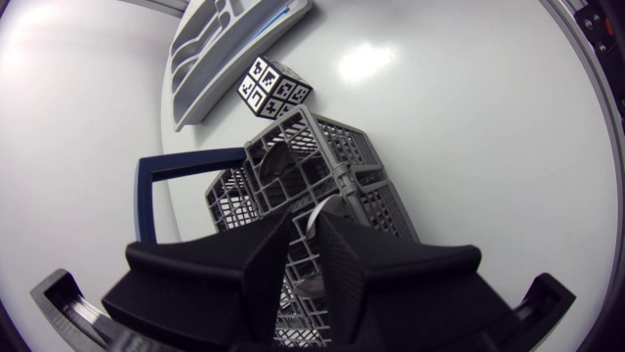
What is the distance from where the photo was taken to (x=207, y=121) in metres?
0.427

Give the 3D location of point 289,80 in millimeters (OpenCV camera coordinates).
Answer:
(-16, -91, 244)

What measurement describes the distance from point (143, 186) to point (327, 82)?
0.234m

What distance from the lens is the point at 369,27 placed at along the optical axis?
231 mm

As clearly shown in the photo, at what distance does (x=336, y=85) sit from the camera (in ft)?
0.852

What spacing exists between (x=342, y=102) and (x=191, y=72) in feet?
1.029

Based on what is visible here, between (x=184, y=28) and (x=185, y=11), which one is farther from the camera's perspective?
(x=185, y=11)

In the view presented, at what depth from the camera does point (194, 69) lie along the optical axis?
37.6 centimetres

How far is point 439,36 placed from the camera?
182 millimetres

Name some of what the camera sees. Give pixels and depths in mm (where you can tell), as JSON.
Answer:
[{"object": "basket", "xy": [336, 160], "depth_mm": 124}, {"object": "thin silver utensil", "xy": [312, 219]}]

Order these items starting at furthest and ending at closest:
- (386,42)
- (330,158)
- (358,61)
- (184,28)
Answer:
(184,28) → (358,61) → (386,42) → (330,158)

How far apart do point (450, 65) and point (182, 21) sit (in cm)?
82.5

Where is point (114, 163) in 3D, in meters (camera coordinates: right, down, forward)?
(-0.536, 0.012, 0.462)

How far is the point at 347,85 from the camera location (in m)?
0.251

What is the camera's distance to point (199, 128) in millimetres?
447

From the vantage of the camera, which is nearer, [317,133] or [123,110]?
[317,133]

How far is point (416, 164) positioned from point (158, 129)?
29.09 inches

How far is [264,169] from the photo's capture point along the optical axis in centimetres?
15.4
